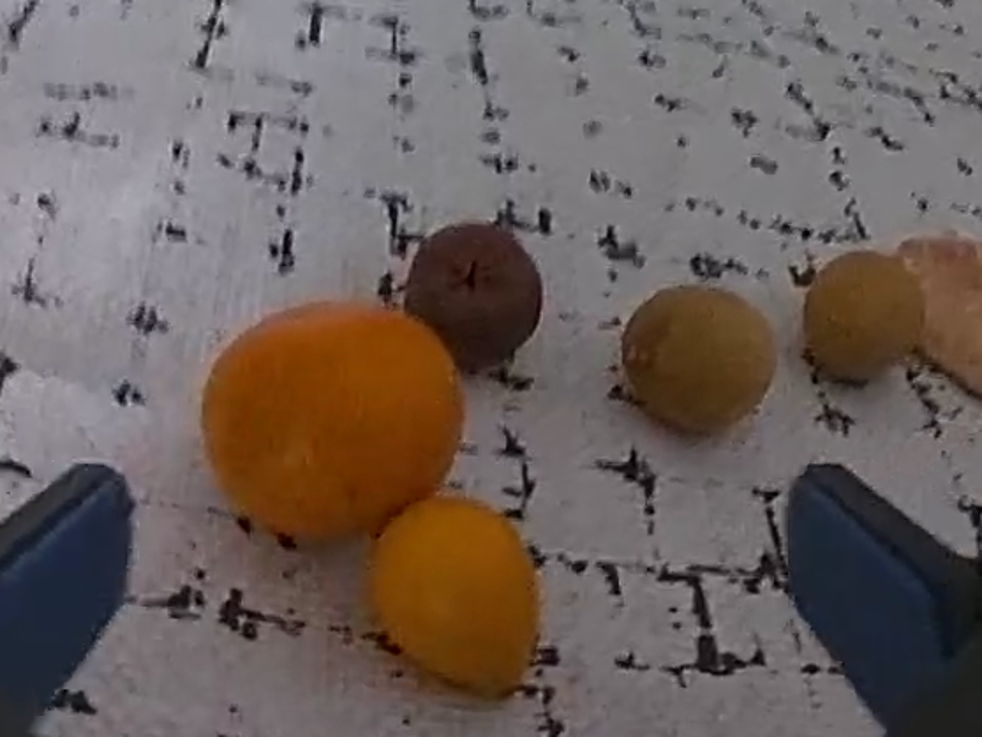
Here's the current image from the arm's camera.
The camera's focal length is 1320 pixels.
Query: For reaching the small orange kumquat, does the dark red fruit seen at (475, 295) go up or down in the picture?
Result: down
Query: Is the small orange kumquat too wide for the jaws at an opening of 6.1 centimeters? (Y/N)
Result: N
